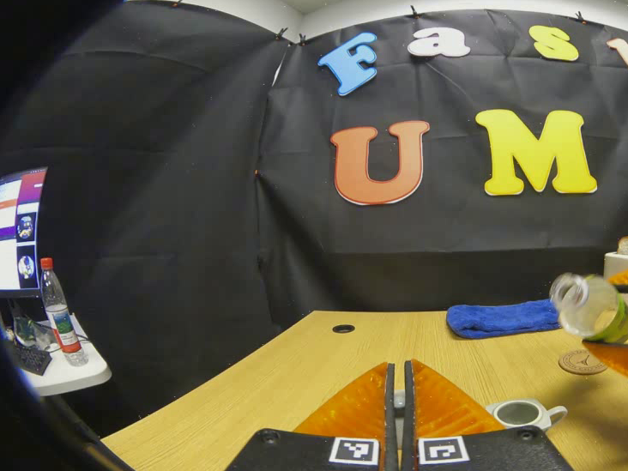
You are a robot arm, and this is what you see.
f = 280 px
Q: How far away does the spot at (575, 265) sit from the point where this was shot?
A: 45.3 cm.
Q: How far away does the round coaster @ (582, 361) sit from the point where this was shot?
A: 20.9 cm.
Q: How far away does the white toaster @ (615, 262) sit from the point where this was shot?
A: 32.9 cm.
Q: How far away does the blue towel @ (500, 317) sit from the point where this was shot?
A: 45.5 cm.
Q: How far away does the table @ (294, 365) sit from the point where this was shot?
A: 41.6 cm.
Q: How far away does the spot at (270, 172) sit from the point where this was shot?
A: 90.5 cm.
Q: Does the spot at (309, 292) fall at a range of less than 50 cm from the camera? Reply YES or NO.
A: NO.
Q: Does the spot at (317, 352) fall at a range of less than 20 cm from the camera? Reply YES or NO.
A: NO.
